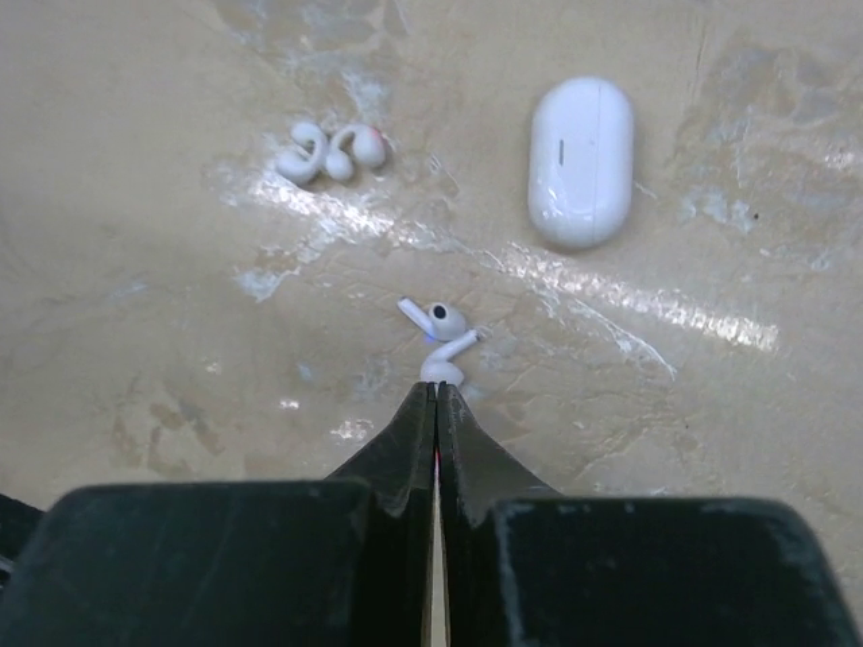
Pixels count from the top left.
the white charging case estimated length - 66 mm
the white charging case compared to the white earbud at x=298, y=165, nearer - the white charging case
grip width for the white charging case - 39 mm
